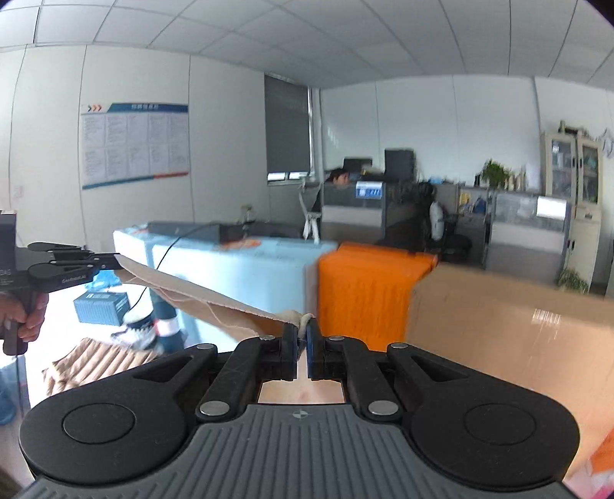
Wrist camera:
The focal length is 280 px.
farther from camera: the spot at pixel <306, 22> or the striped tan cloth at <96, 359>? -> the spot at pixel <306, 22>
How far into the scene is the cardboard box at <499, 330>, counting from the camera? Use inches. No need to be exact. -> 11 in
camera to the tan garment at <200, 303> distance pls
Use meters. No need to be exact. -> 0.18 m
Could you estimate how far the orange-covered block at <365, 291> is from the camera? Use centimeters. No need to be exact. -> 47 cm
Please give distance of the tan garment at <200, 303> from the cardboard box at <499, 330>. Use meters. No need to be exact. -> 0.34 m
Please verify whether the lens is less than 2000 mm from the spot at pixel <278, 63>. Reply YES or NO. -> NO
